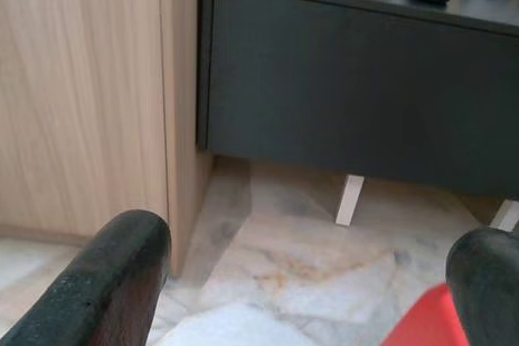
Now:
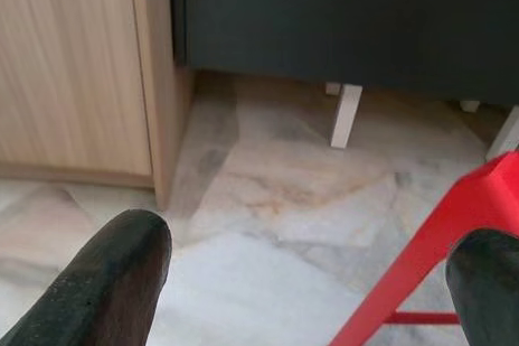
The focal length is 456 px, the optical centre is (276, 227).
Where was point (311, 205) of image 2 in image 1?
[313, 280]
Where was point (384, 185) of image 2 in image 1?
[383, 263]
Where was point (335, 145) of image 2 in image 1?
[339, 222]
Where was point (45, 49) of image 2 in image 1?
[87, 142]
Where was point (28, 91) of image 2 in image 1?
[68, 173]
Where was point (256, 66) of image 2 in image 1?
[269, 155]
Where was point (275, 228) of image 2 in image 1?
[278, 301]
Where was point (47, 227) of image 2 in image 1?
hidden
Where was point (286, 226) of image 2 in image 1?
[289, 299]
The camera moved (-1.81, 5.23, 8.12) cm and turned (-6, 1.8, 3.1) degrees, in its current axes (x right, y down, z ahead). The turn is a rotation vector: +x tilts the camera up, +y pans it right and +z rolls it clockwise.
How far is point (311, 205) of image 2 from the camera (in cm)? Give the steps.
Match in image 1: (313, 280)
Lens distortion: small
Corrected for the turn = (313, 280) rotated by (6, -1.8, -3.1) degrees = (300, 230)
Shift in y = 230 - 205 = 25 px
Pixels from centre = 230 - 227 = 3 px
Depth = (focal length * move down - pixels from centre * move ahead) / shift = (456 * 5.23 - 3 * 8.12) / 25 = (2384.88 - 24.36) / 25 = 2360.52 / 25 = 94.4 cm
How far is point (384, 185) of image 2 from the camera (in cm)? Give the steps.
Match in image 1: (383, 263)
Lens distortion: small
Corrected for the turn = (383, 263) rotated by (6, -1.8, -3.1) degrees = (368, 210)
Shift in y = 210 - 185 = 25 px
Pixels from centre = 210 - 227 = -17 px
Depth = (focal length * move down - pixels from centre * move ahead) / shift = (456 * 5.23 - (-17) * 8.12) / 25 = (2384.88 - (-138.04)) / 25 = 2522.92 / 25 = 100.9 cm
